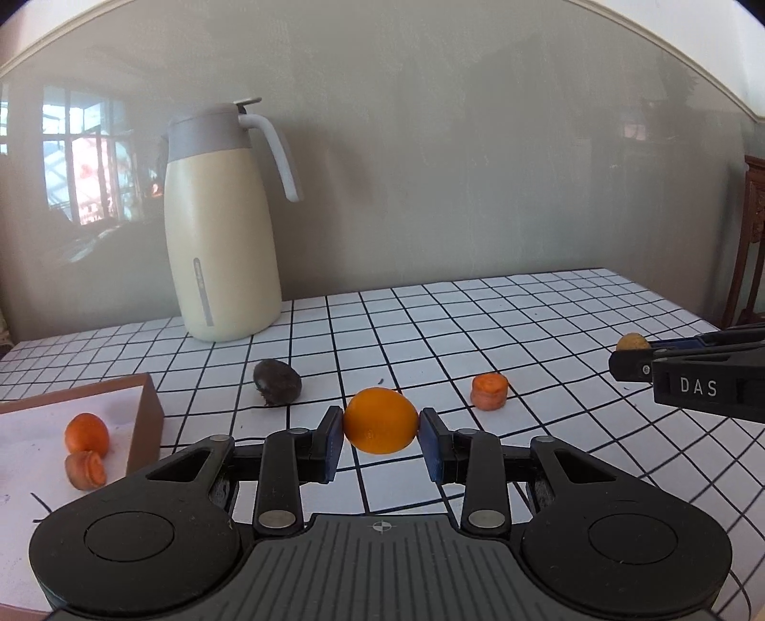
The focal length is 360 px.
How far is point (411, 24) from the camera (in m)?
0.388
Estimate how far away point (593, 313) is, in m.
0.421
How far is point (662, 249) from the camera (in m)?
0.642
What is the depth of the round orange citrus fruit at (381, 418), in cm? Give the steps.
Actual span ≈ 2.8 cm
Opposite edges: (381, 387), (381, 454)
Span in pixels = 454 − 387 = 67 px
Depth = focal length × actual span / span in pixels = 360 × 2.8 / 67 = 15.0 cm
